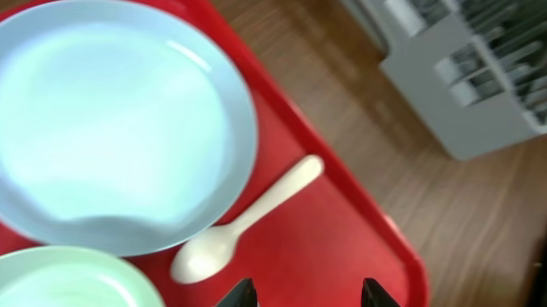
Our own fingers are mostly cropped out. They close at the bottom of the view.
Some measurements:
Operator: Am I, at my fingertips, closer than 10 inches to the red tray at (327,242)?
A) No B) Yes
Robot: B
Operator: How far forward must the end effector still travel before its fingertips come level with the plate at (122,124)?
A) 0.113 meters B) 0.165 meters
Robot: B
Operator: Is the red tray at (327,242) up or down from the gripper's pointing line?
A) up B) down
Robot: B
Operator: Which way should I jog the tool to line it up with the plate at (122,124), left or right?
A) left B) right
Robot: A
